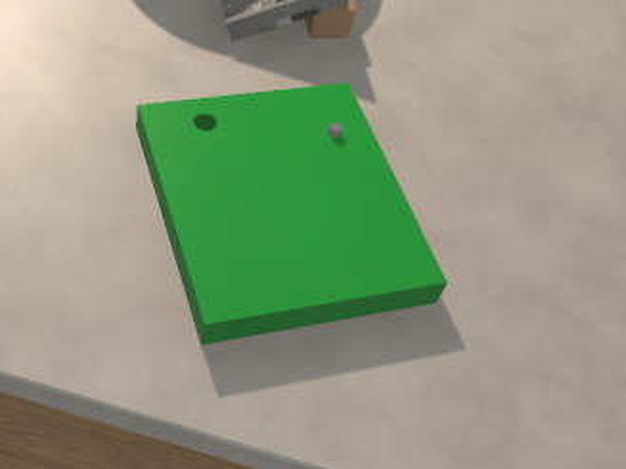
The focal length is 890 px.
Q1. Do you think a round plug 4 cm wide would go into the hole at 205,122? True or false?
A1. false

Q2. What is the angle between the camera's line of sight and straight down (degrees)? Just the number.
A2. 40

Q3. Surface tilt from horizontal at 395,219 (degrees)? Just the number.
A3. 0

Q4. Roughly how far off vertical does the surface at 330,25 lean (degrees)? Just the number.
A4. 0

